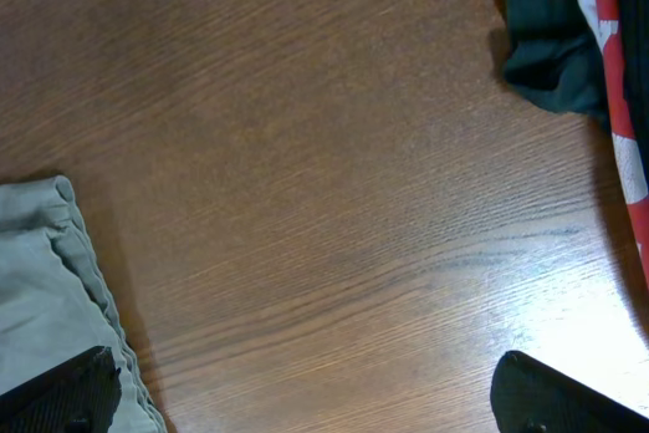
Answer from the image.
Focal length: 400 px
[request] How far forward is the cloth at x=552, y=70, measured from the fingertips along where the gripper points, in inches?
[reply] 6.6 in.
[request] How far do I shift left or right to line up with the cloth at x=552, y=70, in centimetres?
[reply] Right 13.7 cm.
